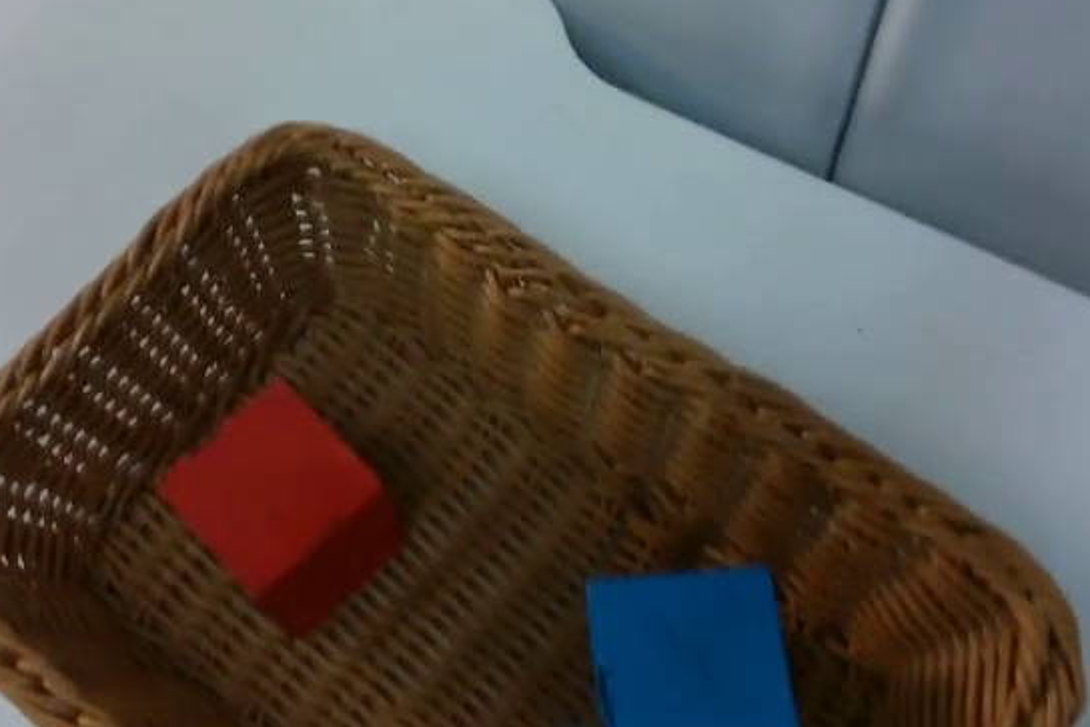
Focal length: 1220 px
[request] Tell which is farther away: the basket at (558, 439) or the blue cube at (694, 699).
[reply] basket
